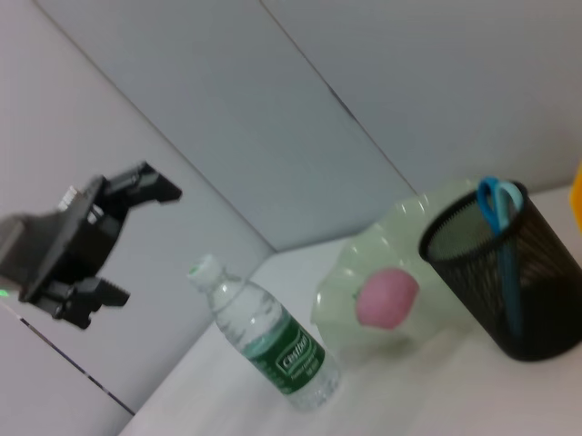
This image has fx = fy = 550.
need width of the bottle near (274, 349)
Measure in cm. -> 6 cm
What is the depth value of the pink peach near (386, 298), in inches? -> 19 in
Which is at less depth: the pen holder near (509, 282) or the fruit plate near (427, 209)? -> The pen holder
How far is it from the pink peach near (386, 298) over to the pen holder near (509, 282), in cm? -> 15 cm
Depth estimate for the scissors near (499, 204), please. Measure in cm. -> 37 cm
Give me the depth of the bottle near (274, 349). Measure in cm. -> 50 cm
